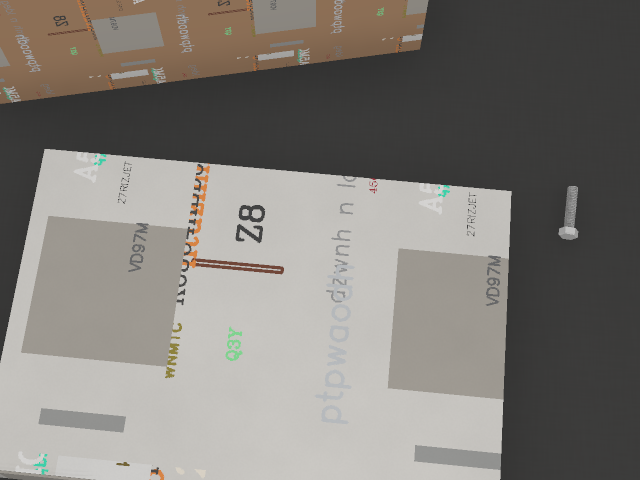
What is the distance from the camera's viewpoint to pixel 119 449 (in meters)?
0.450

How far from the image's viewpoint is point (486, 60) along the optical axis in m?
0.537

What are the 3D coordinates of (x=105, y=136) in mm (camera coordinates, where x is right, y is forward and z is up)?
(-105, 521, 51)

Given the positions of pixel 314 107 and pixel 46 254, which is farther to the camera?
pixel 314 107

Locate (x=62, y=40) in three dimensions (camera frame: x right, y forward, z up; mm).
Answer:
(-116, 482, 90)

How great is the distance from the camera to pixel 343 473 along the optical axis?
0.447 m

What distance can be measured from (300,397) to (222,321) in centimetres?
4.8

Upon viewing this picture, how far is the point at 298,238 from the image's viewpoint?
484 mm

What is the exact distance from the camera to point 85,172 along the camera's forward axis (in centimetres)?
49.5

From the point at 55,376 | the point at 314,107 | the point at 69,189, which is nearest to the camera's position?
the point at 55,376

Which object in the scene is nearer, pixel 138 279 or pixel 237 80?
pixel 138 279

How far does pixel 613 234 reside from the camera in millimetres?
504

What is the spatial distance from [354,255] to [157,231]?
90 millimetres

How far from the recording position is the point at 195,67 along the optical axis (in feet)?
1.712

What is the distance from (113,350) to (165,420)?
1.54 inches

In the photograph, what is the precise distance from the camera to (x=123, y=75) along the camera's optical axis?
51.9 centimetres

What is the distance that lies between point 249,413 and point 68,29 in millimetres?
187
